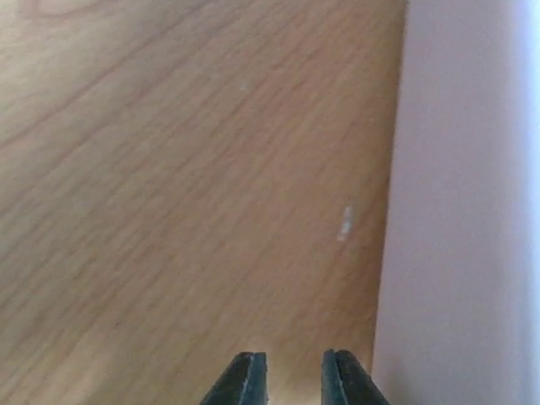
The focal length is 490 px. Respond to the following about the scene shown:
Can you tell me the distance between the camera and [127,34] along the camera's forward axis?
11.6 cm

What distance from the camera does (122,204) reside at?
108 millimetres

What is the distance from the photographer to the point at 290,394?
0.377ft

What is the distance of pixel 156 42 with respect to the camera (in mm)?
119

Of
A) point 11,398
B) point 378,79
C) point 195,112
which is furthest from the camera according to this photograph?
point 378,79

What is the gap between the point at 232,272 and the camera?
0.378 ft

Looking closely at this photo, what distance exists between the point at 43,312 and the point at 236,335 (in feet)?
0.133

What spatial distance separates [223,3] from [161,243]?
0.065m

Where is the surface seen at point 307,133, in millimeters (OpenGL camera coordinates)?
(10, 18, -132)

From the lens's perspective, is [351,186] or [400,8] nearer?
[351,186]

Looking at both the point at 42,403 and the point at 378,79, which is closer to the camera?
the point at 42,403

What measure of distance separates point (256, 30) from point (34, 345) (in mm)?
92

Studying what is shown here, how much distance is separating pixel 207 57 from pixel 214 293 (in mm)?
58

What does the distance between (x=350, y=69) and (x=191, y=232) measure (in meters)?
0.068

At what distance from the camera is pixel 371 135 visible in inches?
5.54

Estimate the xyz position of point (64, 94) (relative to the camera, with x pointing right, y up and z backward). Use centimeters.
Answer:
(-4.4, 2.3, -10.8)

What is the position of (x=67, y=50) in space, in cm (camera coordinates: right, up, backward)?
(-4.5, 3.3, -11.0)

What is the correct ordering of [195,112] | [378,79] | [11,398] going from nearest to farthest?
[11,398] < [195,112] < [378,79]

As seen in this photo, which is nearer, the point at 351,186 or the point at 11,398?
the point at 11,398

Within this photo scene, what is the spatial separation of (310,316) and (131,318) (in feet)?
0.140

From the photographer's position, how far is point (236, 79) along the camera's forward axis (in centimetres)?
12.6

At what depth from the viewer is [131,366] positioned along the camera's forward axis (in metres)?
0.102

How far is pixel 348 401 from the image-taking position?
0.233 feet
